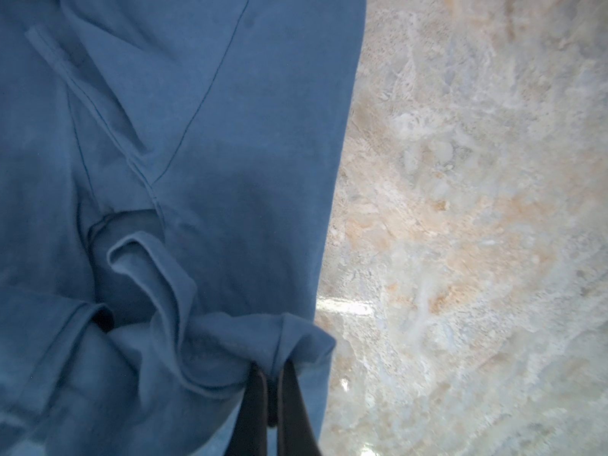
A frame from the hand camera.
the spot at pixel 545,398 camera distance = 20.8 cm
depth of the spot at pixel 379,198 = 17.5 cm
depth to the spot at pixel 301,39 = 13.7 cm
